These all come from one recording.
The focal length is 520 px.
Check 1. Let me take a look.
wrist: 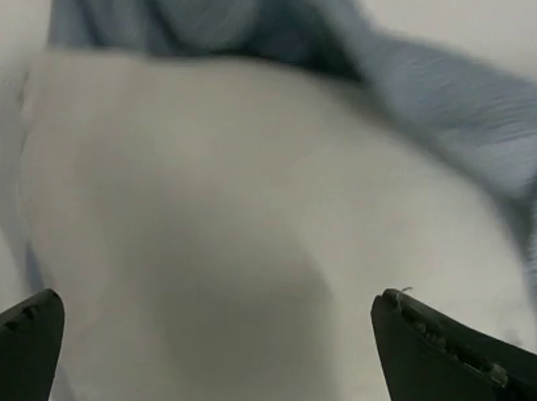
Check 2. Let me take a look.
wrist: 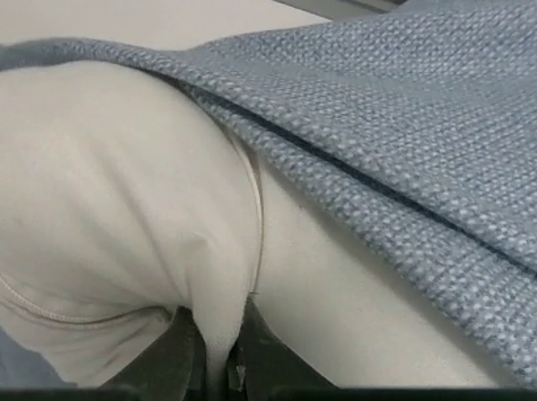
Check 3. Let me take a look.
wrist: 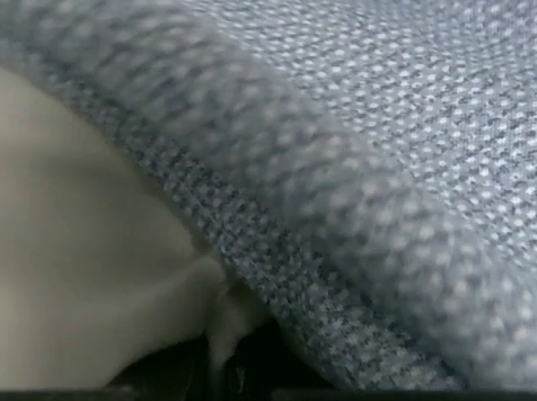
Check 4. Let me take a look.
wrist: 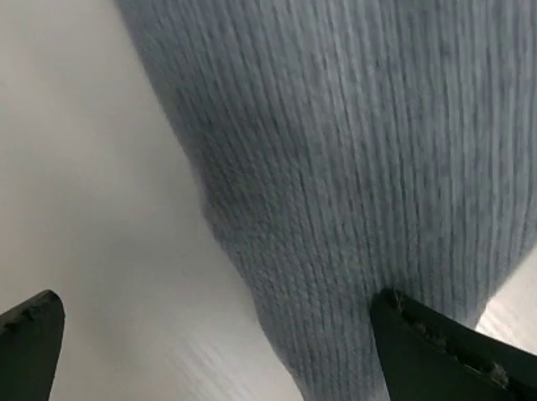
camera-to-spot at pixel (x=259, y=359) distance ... 11.3 inches
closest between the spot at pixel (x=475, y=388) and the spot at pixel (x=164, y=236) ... the spot at pixel (x=475, y=388)
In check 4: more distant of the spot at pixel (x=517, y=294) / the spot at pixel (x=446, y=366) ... the spot at pixel (x=517, y=294)
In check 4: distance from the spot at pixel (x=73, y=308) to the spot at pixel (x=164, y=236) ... 2.8 inches
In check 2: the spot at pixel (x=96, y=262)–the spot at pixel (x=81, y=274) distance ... 0.3 inches
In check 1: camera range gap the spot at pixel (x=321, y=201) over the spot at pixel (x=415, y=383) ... 2.9 inches
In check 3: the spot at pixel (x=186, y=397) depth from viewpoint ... 2.8 inches
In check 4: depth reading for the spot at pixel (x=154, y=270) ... 11.4 inches
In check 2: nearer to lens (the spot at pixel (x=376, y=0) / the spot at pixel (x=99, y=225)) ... the spot at pixel (x=99, y=225)
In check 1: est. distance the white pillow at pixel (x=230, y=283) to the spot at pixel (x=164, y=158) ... 2.2 inches
